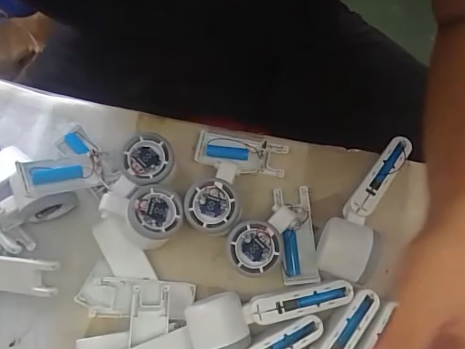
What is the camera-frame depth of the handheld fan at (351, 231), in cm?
42.6
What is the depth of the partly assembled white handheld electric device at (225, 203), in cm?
44.1
